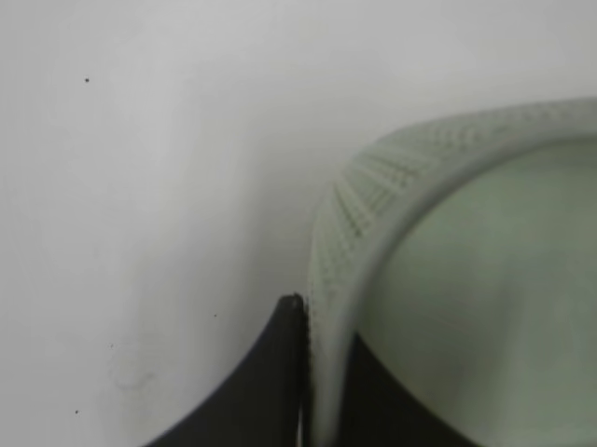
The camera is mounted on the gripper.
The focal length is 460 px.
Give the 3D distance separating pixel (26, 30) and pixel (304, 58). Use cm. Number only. 11.2
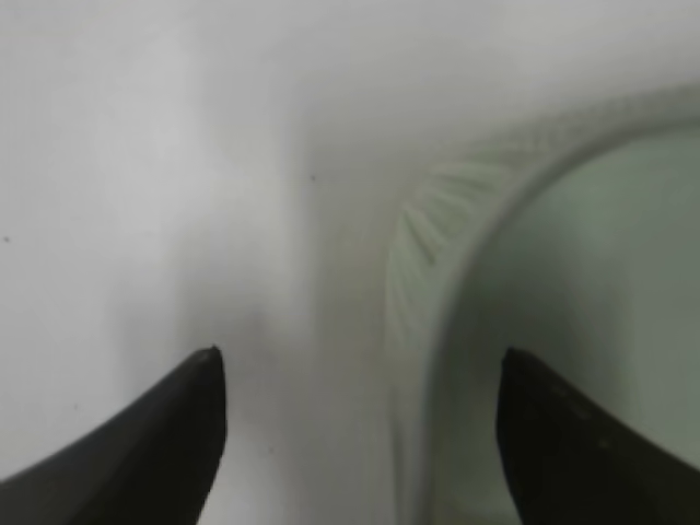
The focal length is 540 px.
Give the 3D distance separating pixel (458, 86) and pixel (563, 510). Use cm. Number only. 12.8
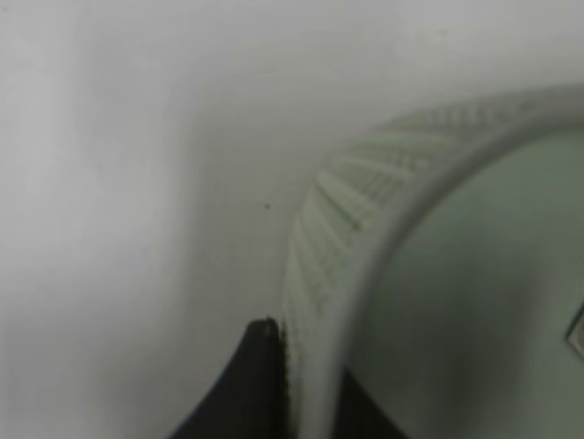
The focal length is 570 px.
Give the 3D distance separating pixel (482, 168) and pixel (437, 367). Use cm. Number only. 6.3
